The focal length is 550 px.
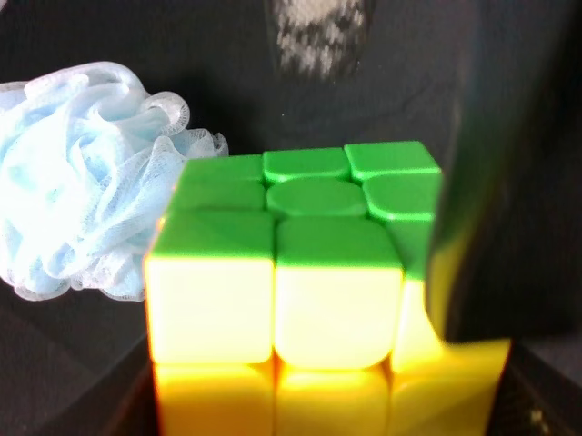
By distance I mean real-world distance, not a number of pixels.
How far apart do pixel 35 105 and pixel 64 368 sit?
0.175 meters

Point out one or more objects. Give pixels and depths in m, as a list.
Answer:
- cube (301, 272): 0.075 m

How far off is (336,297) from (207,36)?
0.325 meters

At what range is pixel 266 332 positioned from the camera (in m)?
0.080

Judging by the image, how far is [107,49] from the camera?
37.4 cm

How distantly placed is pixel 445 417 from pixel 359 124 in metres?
0.278

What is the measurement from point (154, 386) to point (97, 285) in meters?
0.237

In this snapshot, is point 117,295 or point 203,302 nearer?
point 203,302

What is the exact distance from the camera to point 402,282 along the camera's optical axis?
76 mm

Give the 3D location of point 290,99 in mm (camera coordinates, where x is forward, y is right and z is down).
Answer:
(362, 0, -76)

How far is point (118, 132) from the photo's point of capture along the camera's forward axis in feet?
0.896

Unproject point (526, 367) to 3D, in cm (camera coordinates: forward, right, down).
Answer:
(8.2, 3.5, 2.2)

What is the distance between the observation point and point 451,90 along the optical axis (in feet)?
1.121

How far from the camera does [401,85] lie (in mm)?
349

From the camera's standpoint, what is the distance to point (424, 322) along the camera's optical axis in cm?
7.9

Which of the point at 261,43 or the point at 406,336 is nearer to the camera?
the point at 406,336

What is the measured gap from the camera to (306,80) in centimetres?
36.1

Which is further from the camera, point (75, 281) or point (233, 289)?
point (75, 281)
